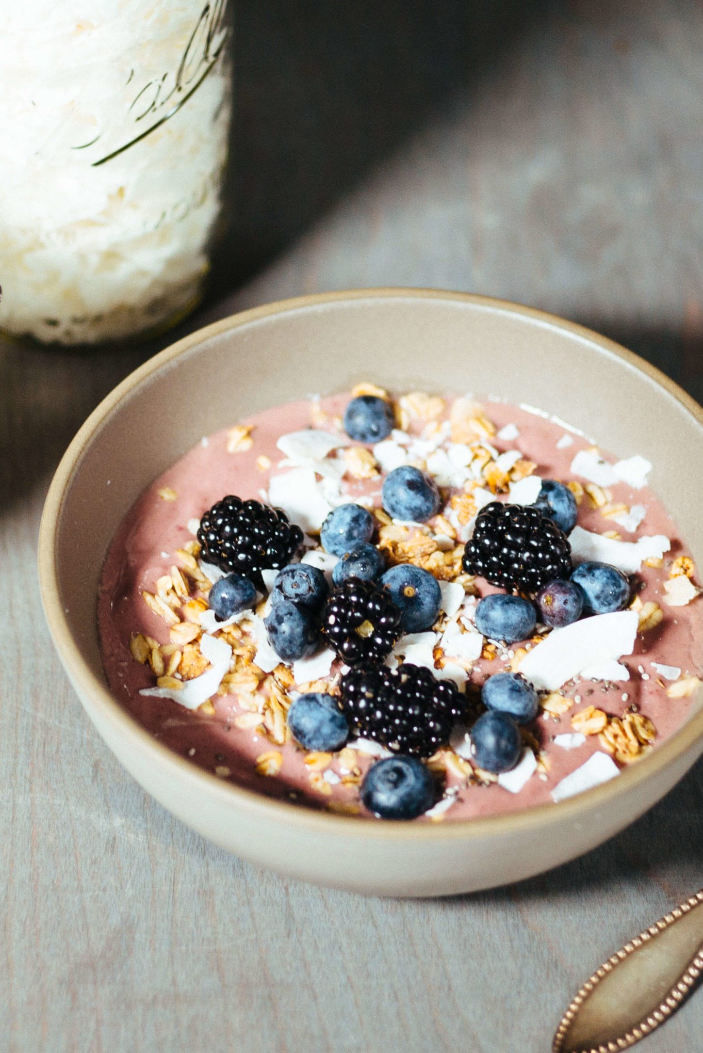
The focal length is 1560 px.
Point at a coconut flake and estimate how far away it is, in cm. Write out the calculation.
Location: (579, 649)
Edge pixels: (523, 675), (637, 620)
Span in pixels = sqrt((637 - 523)**2 + (675 - 620)**2) = 127 px
Physical span ~ 2.8 cm
Depth = focal length * physical span / span in pixels = 1560 * 2.8 / 127 = 34.4 cm
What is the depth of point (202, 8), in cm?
37.2
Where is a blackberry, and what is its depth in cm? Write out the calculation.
Location: (402, 706)
Edge pixels: (341, 691), (457, 720)
Span in pixels = sqrt((457 - 341)**2 + (720 - 691)**2) = 120 px
Physical span ~ 2.5 cm
Depth = focal length * physical span / span in pixels = 1560 * 2.5 / 120 = 32.5 cm
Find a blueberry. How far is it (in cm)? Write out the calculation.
Location: (398, 787)
Edge pixels: (361, 791), (434, 785)
Span in pixels = sqrt((434 - 361)**2 + (791 - 785)**2) = 73 px
Physical span ~ 1.5 cm
Depth = focal length * physical span / span in pixels = 1560 * 1.5 / 73 = 32.1 cm
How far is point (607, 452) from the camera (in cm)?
39.8
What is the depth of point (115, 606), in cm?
35.7
